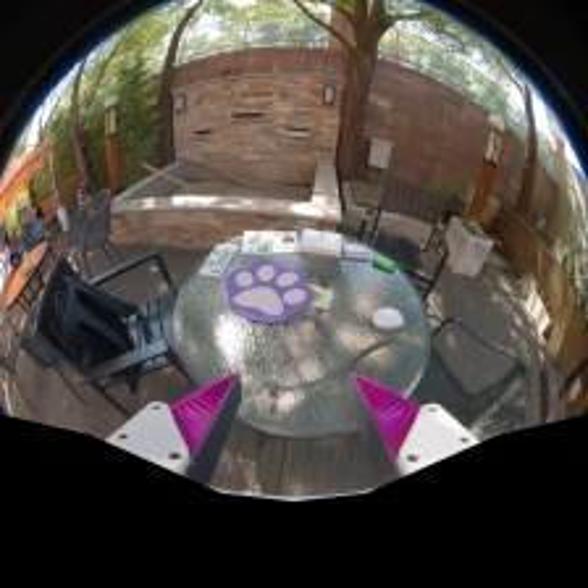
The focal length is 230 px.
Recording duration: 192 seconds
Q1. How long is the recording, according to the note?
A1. 192 seconds

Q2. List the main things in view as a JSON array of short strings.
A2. ["round glass table", "purple paw-shaped mat", "white rounded object", "green object", "papers", "chairs", "black bag", "stone wall", "trees", "lamp posts", "wooden deck", "gripper fingers"]

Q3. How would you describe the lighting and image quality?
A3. Dappled daylight falls on the scene, and the wide fisheye image is rather low in resolution and soft in detail.

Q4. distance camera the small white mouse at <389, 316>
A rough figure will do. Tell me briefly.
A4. It's roughly 0.6 m from the lens.

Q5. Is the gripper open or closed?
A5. It is open.

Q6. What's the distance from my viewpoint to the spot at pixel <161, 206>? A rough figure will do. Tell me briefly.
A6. Approximately 1.7 m.

